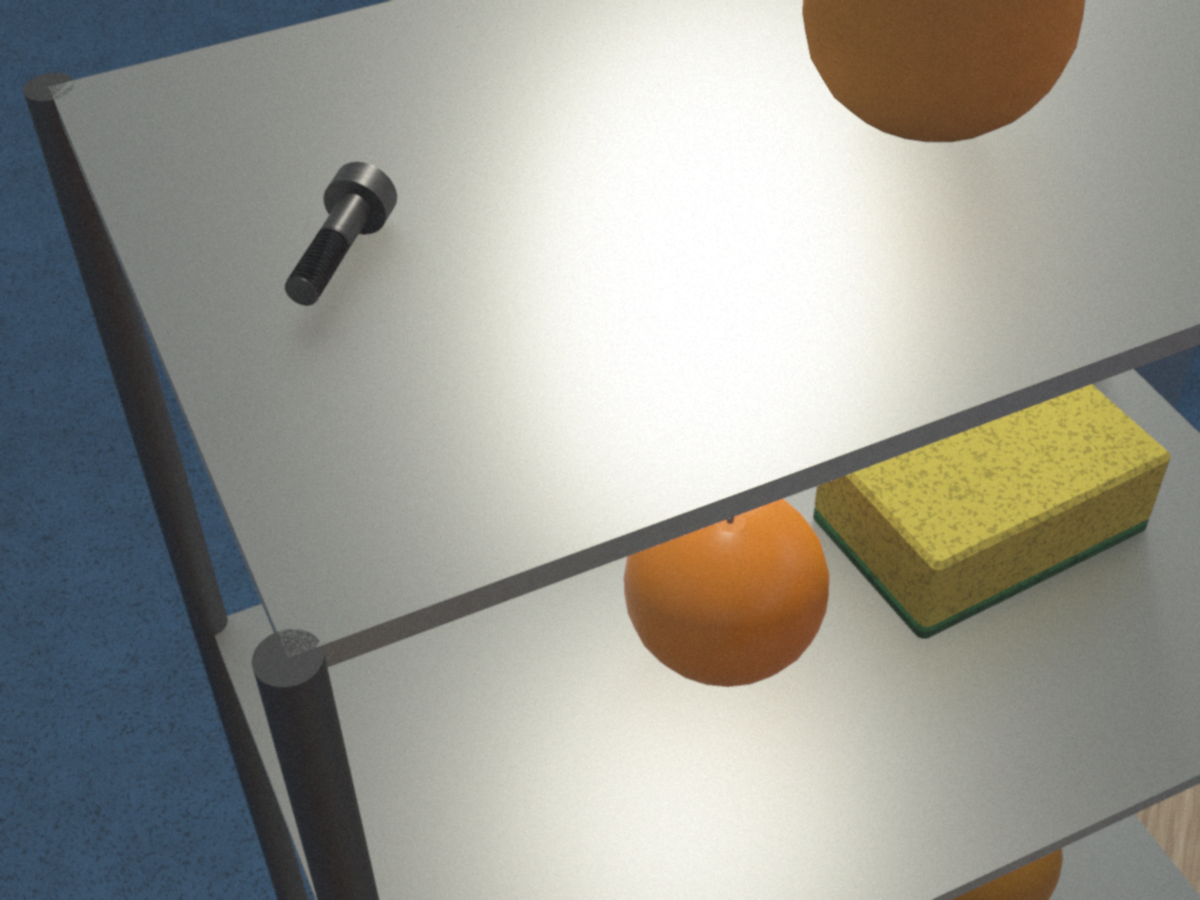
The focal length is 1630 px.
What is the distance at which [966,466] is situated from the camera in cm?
57.0

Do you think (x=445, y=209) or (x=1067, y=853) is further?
(x=1067, y=853)

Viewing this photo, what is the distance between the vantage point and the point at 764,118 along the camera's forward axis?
40.4cm

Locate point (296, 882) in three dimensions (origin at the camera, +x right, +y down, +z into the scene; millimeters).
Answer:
(-131, 186, 702)

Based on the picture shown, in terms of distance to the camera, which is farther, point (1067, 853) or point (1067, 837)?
point (1067, 853)

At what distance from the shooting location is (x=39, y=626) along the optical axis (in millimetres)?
2274

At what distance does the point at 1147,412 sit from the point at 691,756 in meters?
0.24

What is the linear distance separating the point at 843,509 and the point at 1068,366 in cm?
24.5

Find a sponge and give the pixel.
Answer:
(995, 507)

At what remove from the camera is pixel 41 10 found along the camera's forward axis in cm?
340.8

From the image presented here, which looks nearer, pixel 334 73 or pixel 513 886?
pixel 334 73

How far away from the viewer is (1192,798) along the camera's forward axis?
1040mm

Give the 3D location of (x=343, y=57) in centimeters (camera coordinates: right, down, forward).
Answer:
(-6.7, -10.3, 42.6)

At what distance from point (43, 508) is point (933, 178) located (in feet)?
7.35

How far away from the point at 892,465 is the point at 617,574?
0.11 meters

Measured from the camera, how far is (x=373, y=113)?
40.8cm

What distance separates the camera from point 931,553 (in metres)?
0.54

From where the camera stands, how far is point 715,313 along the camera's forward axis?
0.35 metres
